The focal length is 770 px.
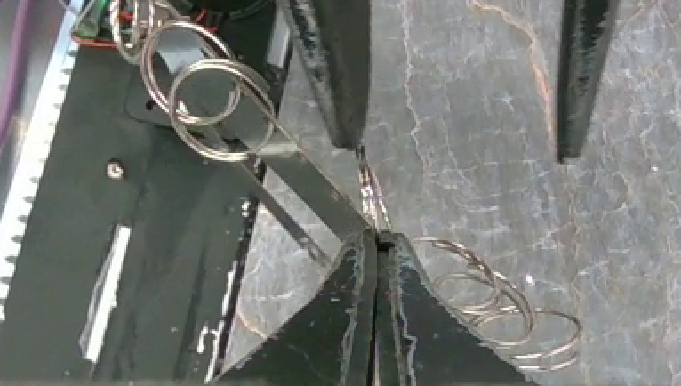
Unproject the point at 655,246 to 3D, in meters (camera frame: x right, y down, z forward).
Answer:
(0.188, 0.032, 0.449)

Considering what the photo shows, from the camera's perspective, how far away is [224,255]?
0.43 m

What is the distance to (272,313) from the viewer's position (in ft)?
1.40

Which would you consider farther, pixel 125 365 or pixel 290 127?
pixel 290 127

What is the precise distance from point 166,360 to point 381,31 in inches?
8.85

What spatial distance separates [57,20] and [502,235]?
28.4 centimetres

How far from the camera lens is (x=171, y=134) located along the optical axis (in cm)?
43.5

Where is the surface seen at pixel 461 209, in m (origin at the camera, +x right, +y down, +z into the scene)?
(0.071, 0.009, 0.445)

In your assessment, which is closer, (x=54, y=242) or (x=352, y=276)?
(x=352, y=276)

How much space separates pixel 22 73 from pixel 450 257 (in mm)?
262

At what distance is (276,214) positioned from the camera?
43.4cm

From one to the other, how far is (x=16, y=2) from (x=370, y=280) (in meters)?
0.40

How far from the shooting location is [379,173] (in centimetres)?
44.5

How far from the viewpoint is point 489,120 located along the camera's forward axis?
0.46m

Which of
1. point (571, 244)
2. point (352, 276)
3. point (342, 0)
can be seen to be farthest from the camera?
point (571, 244)

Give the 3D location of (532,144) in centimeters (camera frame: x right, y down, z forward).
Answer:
(11.6, -2.9, 45.5)

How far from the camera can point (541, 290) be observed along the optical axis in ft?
1.44

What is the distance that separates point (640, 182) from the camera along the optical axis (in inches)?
17.95

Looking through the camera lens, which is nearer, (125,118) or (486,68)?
(125,118)

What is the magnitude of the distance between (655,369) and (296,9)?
1.248ft

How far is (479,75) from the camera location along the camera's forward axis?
46.2cm

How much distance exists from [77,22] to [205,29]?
0.07 metres

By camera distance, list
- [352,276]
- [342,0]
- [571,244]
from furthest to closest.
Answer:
1. [571,244]
2. [342,0]
3. [352,276]
